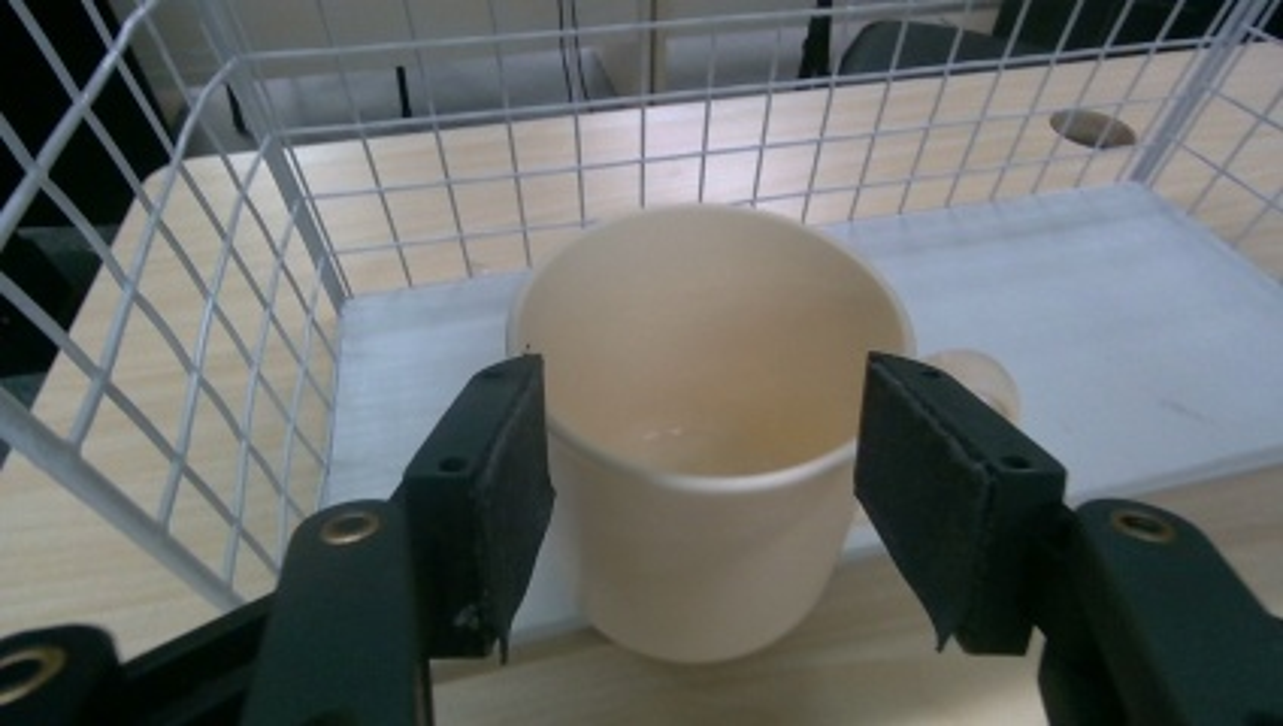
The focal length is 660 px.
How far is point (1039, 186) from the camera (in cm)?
34.5
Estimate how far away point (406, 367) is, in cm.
24.9
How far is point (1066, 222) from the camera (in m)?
0.32
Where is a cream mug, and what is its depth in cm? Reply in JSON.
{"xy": [700, 316], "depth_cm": 19.4}
